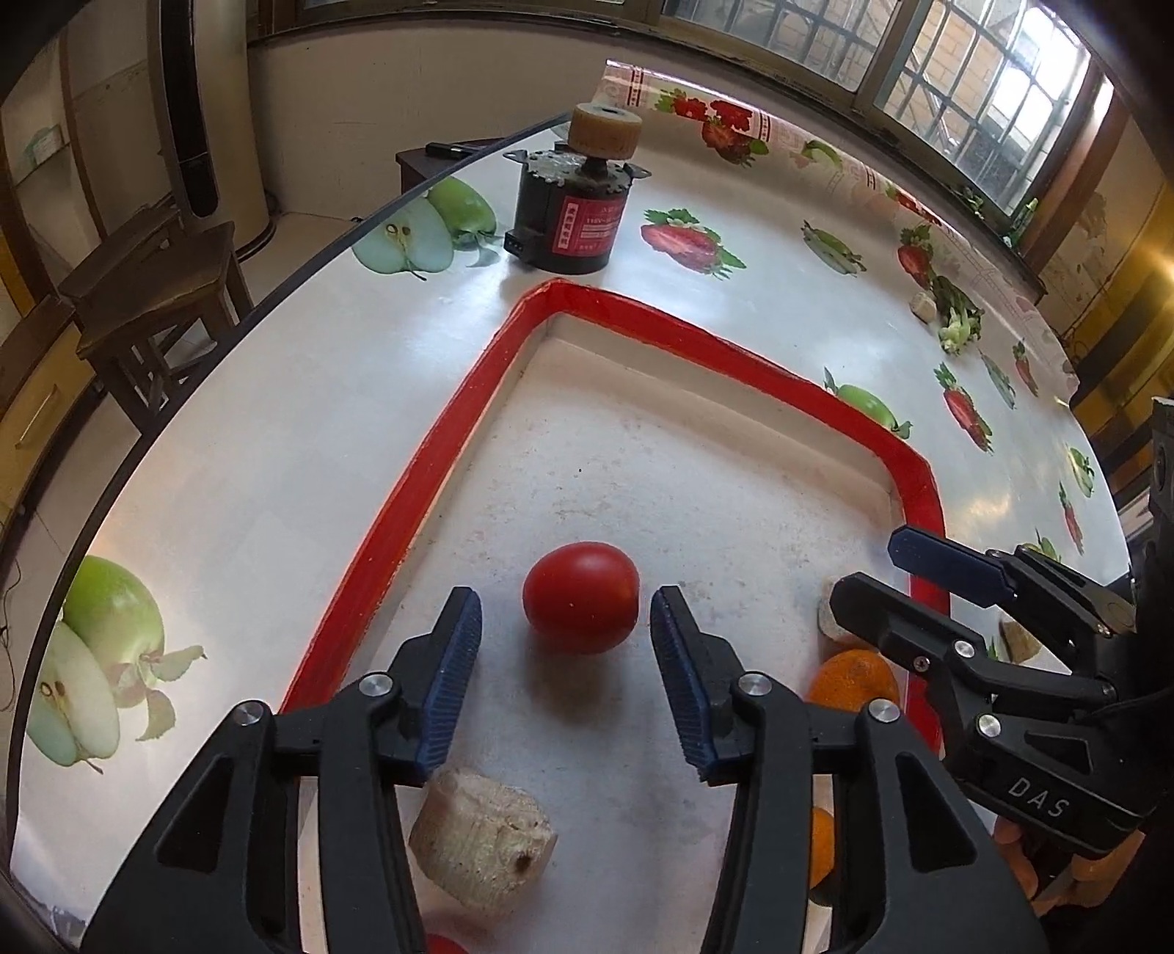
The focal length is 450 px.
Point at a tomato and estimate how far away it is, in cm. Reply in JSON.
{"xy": [581, 596], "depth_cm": 11.2}
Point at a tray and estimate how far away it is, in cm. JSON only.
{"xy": [412, 484], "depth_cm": 12.1}
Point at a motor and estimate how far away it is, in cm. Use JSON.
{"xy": [579, 210], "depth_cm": 19.2}
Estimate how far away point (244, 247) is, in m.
1.280
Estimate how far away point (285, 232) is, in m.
1.382
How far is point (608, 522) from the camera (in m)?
0.154
